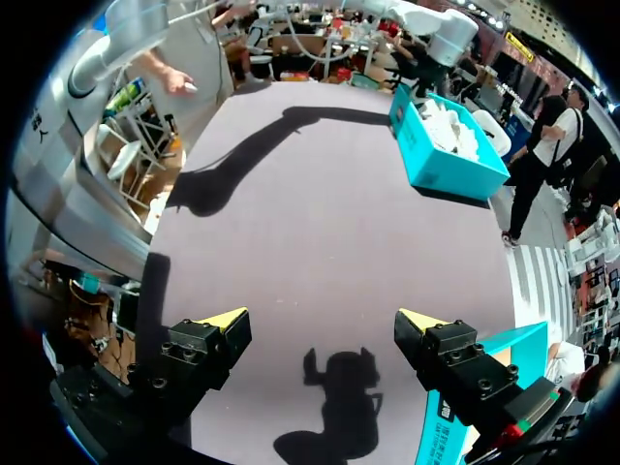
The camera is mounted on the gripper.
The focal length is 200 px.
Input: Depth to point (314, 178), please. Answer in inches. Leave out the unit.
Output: 18.6
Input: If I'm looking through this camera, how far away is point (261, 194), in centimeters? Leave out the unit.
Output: 44.3
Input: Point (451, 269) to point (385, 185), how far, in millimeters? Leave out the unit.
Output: 264
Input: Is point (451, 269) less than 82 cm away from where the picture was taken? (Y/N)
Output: Y
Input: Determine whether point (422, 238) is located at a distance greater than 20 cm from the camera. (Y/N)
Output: Y
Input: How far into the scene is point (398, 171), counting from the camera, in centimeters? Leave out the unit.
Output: 51.0
